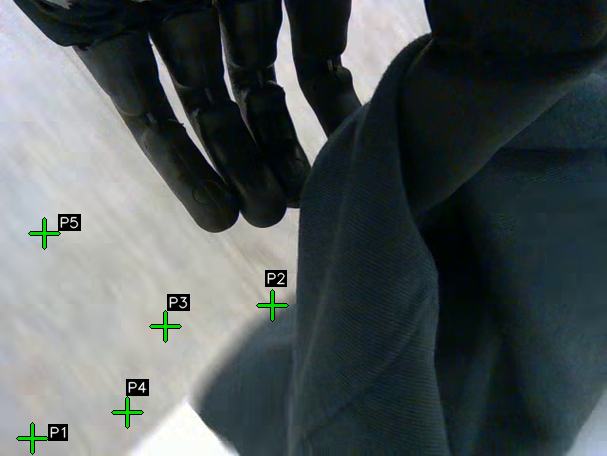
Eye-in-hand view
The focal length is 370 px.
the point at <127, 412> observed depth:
0.513 m
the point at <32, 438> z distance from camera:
0.464 m
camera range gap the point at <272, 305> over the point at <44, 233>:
0.128 m
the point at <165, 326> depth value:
0.541 m
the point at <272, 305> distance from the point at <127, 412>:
0.254 m
